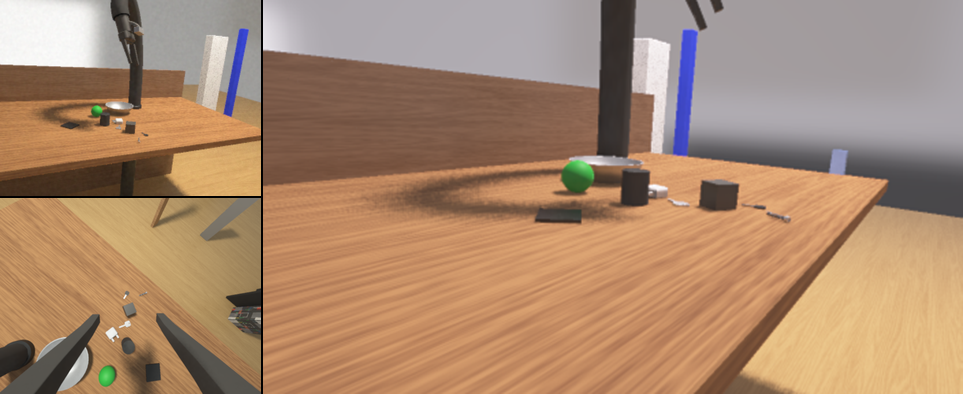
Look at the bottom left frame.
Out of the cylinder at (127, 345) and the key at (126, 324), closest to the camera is the cylinder.
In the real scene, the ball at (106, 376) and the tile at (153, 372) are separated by 18.5 centimetres, point to point.
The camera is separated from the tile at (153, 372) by 37.9 centimetres.
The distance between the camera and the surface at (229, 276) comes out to 145.4 centimetres.
